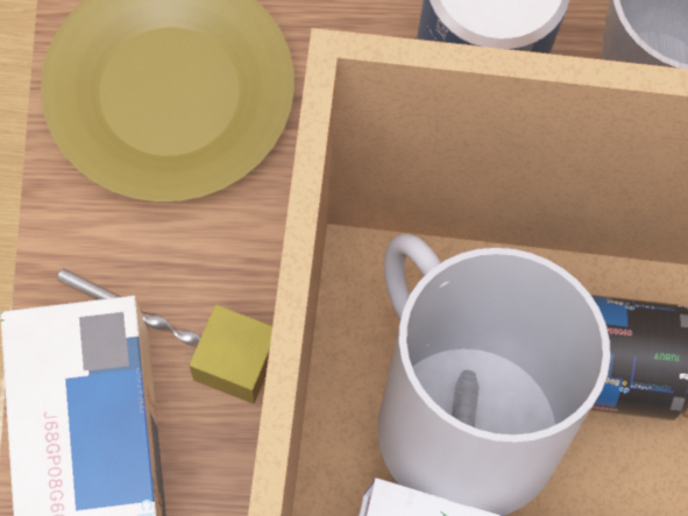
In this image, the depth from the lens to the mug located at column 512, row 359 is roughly 0.75 meters.
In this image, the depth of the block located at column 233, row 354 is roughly 0.78 meters.
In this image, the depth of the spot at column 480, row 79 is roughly 0.64 meters.
